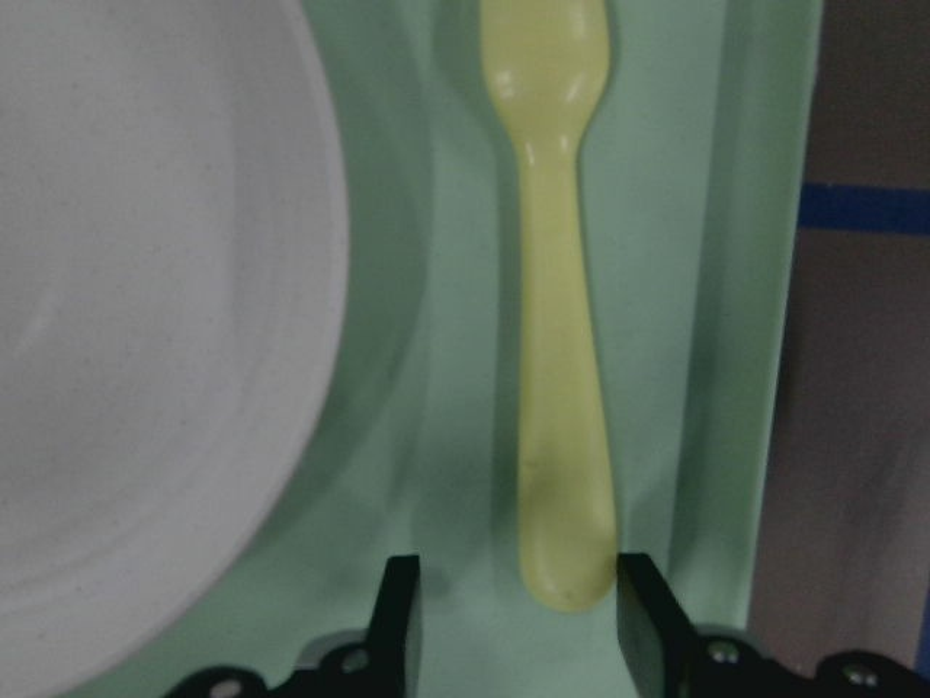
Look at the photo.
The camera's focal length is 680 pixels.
(1) what in-plane offset gets the end effector aligned with the plate at 176,236 in the wrist cam view
Use millimeters. A rough figure will do. Use a full sentence.
Solution: Getting the TCP in line with the plate at 176,236 takes 76 mm left and 84 mm up.
(2) Please report the distance between the lens and the plate at 176,236. Use millimeters. A rough figure will do. Use a full sentence.
Solution: The camera sees the plate at 176,236 at a depth of 148 mm.
